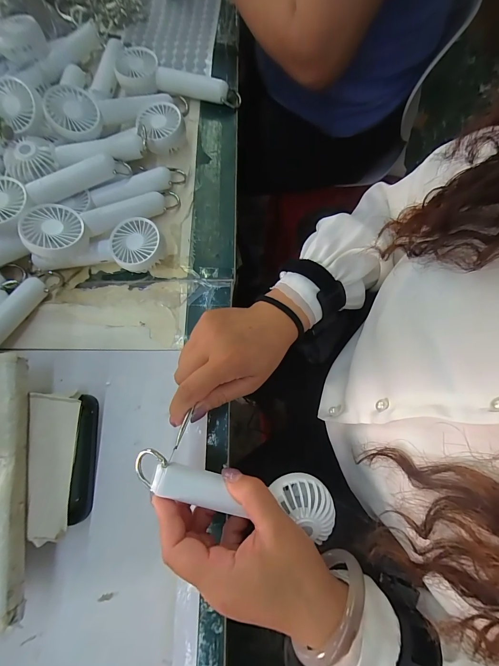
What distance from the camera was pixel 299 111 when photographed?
50.3cm

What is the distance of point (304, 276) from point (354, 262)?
0.05m

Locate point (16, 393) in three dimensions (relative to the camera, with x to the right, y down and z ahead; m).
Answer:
(-0.210, 0.054, 0.267)

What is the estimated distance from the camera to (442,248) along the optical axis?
0.648ft

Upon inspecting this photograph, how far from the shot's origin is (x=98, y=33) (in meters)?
0.43

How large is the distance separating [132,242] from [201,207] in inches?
3.83

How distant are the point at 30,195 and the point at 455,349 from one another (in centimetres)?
40.9

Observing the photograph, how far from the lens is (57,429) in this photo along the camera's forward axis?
274 millimetres

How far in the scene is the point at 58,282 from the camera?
0.34 meters

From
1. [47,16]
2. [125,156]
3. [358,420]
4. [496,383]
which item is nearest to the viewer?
[496,383]

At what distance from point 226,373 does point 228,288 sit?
126 mm

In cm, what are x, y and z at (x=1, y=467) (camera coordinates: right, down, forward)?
(-21.0, 11.3, 25.1)

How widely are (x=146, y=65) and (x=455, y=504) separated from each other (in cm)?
54.7

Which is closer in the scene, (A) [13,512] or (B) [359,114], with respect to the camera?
(A) [13,512]

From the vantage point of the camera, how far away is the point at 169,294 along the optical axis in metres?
0.34

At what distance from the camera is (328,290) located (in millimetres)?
293

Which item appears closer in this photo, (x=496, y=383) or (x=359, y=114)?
(x=496, y=383)

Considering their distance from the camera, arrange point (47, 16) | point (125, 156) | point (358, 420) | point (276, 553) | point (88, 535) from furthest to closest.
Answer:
point (47, 16) → point (125, 156) → point (88, 535) → point (358, 420) → point (276, 553)

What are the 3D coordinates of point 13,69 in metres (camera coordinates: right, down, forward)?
(-0.313, -0.349, 0.394)

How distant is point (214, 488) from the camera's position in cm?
22.5

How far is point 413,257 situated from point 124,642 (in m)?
0.40

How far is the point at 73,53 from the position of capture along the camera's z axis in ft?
1.35

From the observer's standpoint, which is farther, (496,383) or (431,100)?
(431,100)
